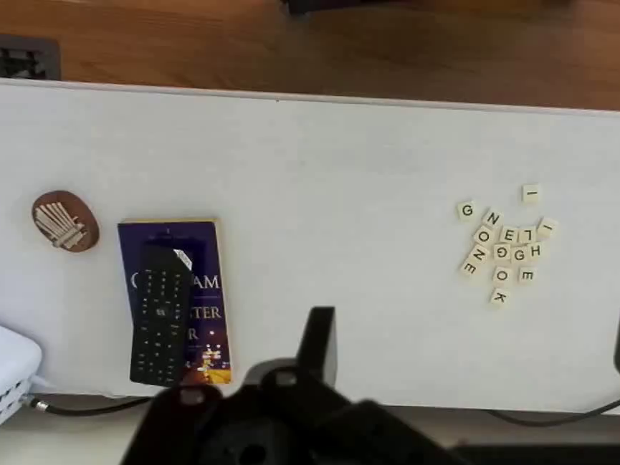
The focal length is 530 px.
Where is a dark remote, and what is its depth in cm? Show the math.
Pixel: (160, 314)
Edge pixels: (134, 313), (187, 317)
Apparent size = √((187 − 134)² + (317 − 313)²) = 53 px
Physical size ≈ 5.8 cm
Depth = focal length × physical size / apparent size = 530 × 5.8 / 53 = 58.0 cm
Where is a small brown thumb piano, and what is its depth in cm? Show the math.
Pixel: (66, 221)
Edge pixels: (42, 195), (91, 247)
Apparent size = √((91 − 42)² + (247 − 195)²) = 71 px
Physical size ≈ 7.5 cm
Depth = focal length × physical size / apparent size = 530 × 7.5 / 71 = 56.0 cm
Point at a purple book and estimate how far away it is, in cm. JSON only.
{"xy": [206, 258], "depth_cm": 57.1}
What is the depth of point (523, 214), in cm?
58.5
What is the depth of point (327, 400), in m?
0.107
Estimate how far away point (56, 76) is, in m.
1.166
